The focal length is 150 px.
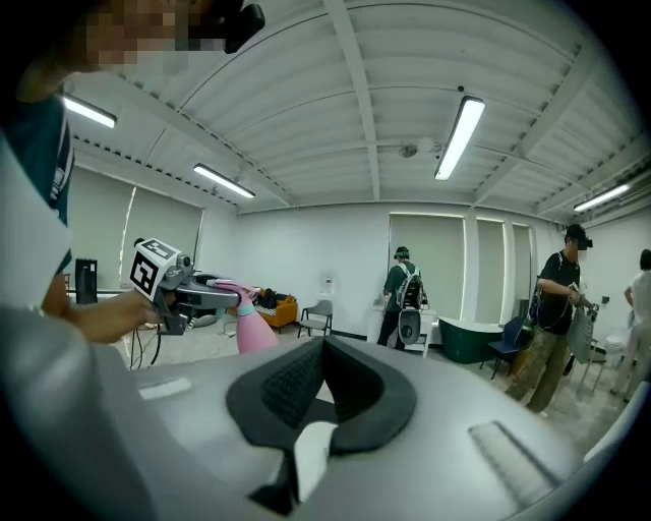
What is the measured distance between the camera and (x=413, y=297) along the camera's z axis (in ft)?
6.114

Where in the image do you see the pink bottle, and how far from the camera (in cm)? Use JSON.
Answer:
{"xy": [250, 331], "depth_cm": 24.7}

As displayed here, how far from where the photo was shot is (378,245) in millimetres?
2891

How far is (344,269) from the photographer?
10.008 ft

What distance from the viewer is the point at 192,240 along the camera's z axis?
3.126m

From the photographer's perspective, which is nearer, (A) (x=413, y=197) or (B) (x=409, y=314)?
(B) (x=409, y=314)

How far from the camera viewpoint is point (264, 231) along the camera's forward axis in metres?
3.754

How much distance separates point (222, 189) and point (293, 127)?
252.3cm

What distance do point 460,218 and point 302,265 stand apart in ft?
11.390

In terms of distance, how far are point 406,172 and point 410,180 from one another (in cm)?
25.8

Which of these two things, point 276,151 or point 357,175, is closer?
point 276,151

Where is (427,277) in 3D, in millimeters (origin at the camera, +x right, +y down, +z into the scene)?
(1950, 334, 2622)

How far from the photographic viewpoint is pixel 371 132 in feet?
4.211

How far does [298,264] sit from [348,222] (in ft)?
4.602

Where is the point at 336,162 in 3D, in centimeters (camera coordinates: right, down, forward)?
(15.8, -147.2, 209.2)

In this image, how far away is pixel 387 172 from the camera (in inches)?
85.31

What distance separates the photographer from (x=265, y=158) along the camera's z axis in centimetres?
202.4
